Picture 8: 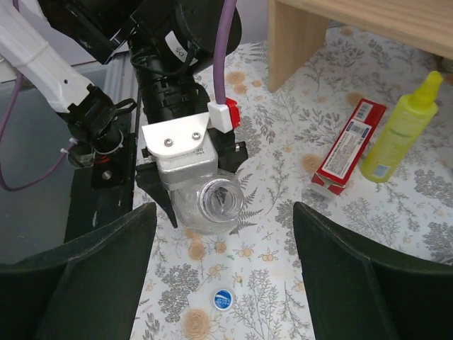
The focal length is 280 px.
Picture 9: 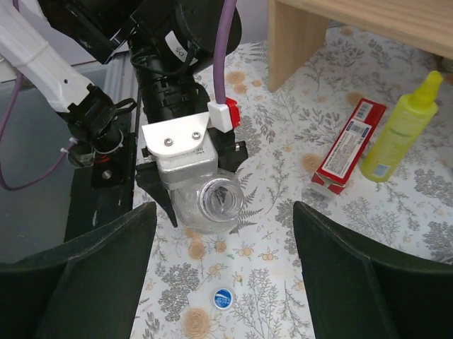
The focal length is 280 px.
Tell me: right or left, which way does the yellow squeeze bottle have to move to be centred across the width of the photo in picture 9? left
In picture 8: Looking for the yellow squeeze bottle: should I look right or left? right
